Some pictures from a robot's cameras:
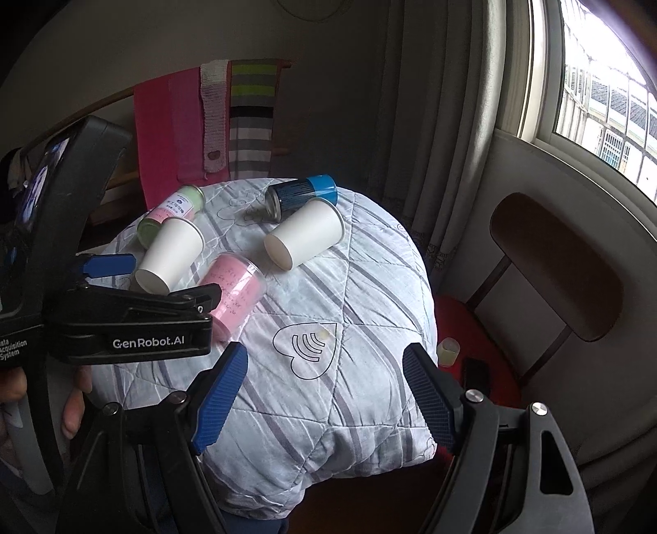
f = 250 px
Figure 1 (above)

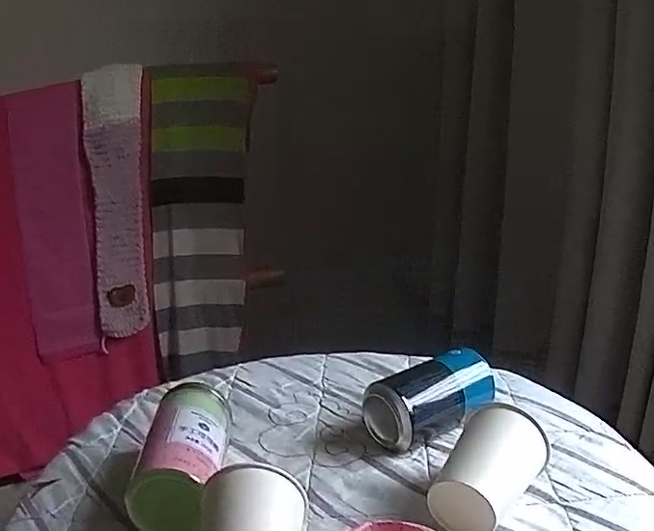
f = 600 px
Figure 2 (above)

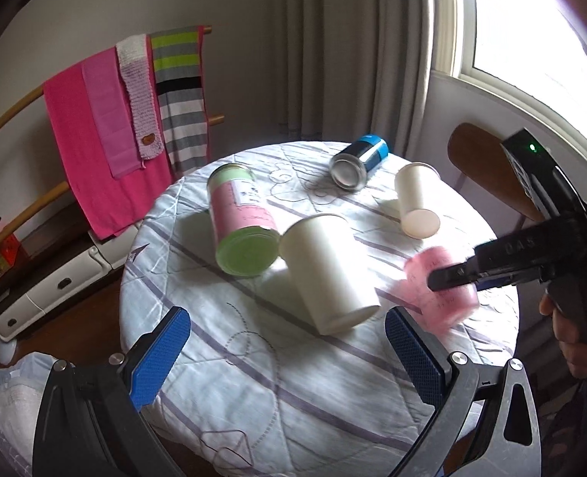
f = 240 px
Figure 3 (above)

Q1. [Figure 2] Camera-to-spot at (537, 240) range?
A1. 1176 mm

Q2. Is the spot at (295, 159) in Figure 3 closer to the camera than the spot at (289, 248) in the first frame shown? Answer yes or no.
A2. No

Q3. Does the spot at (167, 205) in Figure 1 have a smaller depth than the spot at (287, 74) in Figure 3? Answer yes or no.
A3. Yes

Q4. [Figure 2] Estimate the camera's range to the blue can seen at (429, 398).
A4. 487 mm

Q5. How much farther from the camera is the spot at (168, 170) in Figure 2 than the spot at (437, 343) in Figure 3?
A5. 1144 mm

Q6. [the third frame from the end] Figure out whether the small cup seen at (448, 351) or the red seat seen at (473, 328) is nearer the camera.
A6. The small cup

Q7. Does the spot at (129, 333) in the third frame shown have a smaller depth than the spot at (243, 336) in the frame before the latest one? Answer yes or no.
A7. Yes

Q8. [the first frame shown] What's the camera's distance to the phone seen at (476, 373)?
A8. 497 mm

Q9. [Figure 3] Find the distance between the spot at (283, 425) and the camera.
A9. 134 mm

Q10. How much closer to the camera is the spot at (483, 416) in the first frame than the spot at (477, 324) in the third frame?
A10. 122 mm

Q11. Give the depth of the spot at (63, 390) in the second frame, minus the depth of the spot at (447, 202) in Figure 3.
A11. 850 mm

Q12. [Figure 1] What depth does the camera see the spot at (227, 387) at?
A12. 93 mm

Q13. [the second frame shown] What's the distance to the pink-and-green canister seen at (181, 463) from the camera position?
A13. 382 mm

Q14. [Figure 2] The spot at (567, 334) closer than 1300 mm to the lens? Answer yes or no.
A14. Yes

